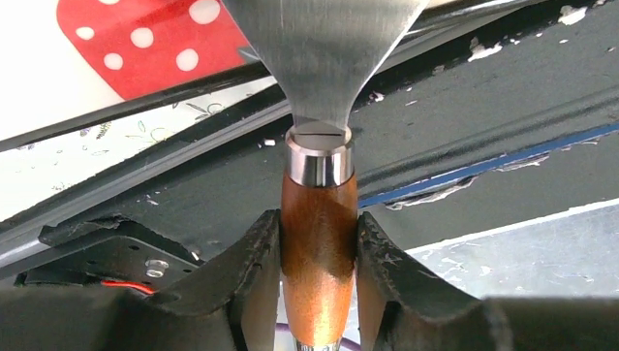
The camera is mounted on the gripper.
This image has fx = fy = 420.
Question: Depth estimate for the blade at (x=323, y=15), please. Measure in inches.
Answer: 3.9 inches

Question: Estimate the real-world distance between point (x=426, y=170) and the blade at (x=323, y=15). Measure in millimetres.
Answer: 107 millimetres

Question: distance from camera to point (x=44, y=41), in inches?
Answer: 5.1 inches

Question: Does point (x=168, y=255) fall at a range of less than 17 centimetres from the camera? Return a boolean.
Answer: false

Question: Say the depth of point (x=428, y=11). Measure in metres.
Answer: 0.118 metres

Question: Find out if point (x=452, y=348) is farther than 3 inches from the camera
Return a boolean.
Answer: false

